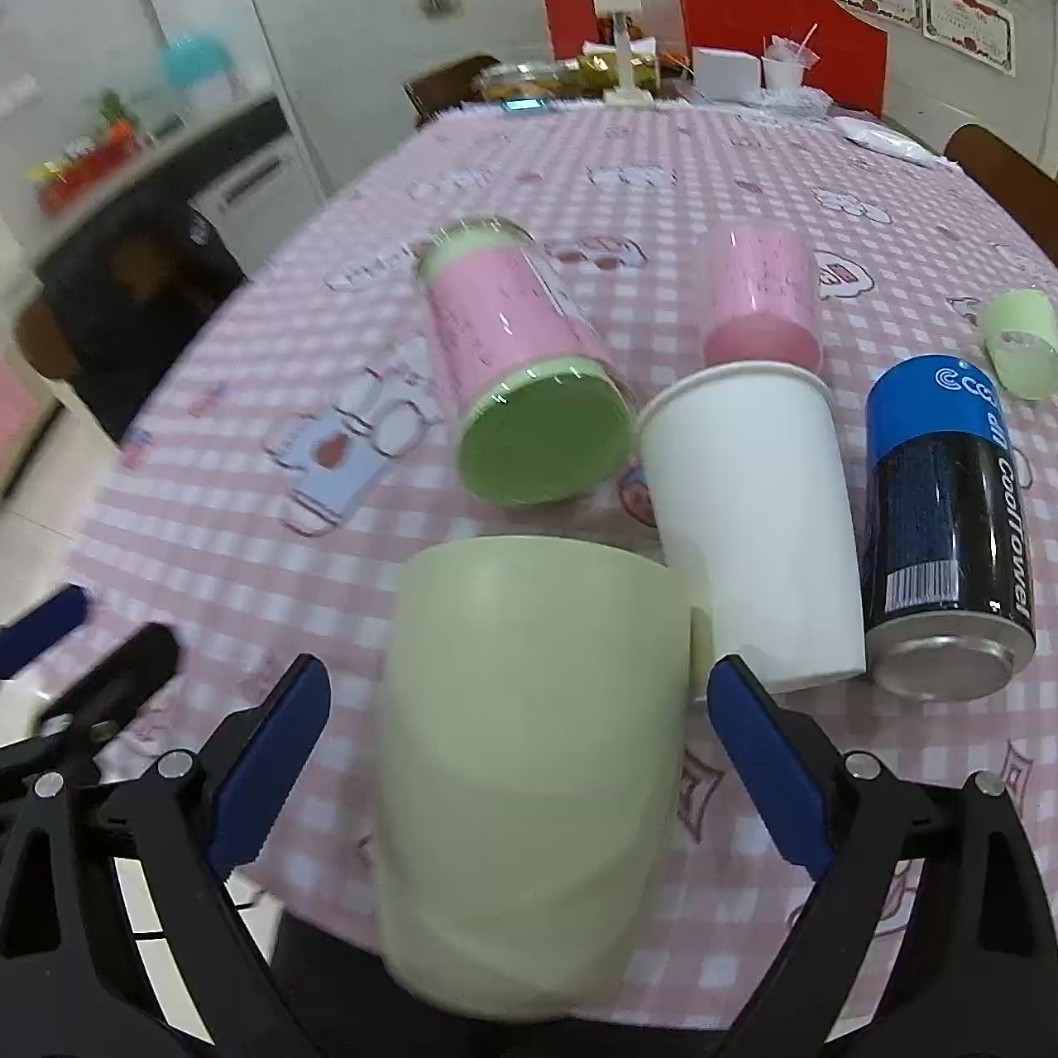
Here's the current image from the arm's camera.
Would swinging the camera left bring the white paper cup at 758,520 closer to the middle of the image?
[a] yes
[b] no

b

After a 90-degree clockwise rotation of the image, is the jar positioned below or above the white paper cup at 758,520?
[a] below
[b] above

b

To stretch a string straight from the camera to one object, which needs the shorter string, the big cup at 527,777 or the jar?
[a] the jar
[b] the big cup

b

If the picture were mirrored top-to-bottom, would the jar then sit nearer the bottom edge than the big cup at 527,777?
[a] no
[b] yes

b

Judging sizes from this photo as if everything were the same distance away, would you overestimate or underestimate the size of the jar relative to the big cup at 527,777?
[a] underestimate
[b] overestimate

a

